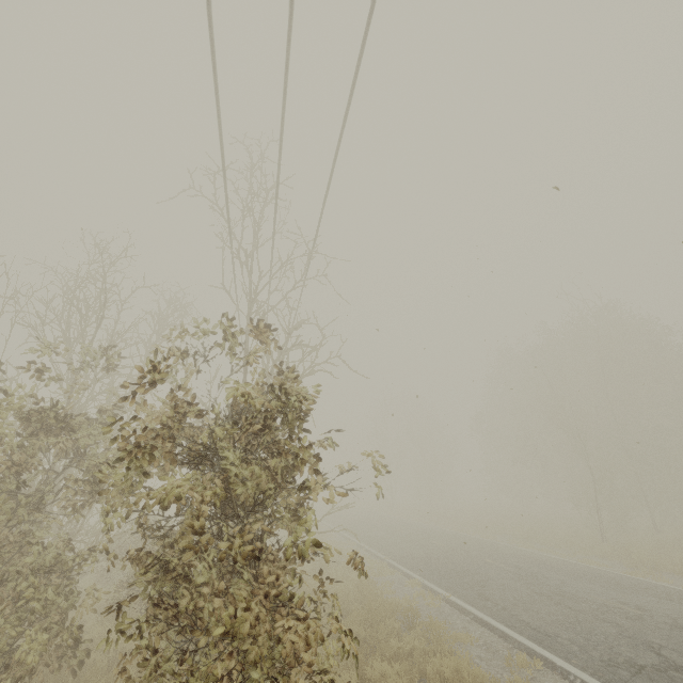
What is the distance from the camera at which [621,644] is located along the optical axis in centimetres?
717

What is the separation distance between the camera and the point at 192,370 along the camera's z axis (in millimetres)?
5062

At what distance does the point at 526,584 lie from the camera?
36.5 feet

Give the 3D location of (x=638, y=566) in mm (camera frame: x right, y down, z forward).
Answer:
(11668, 8819, 13406)

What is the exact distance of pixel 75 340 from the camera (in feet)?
35.5

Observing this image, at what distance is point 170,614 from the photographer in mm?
3250

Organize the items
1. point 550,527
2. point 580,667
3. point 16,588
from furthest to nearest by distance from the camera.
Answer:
point 550,527, point 580,667, point 16,588

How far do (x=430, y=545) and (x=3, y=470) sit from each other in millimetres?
18127

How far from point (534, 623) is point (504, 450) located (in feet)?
109

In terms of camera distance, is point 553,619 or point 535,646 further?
point 553,619

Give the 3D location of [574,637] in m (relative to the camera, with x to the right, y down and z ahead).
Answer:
(5.16, 6.55, 7.55)

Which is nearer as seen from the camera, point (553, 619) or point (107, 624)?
point (107, 624)

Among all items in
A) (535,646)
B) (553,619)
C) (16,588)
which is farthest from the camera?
(553,619)

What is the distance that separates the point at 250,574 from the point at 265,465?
1097mm

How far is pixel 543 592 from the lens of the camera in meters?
10.3

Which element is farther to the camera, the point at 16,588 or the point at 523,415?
the point at 523,415

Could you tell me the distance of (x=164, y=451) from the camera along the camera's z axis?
3.20m

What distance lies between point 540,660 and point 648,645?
232 cm

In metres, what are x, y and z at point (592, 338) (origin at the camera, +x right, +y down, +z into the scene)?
(19.69, -0.21, 26.75)

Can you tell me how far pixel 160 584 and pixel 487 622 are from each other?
8.81m

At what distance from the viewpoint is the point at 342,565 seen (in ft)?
48.8

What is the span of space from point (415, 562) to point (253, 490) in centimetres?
1432

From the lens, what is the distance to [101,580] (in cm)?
1227
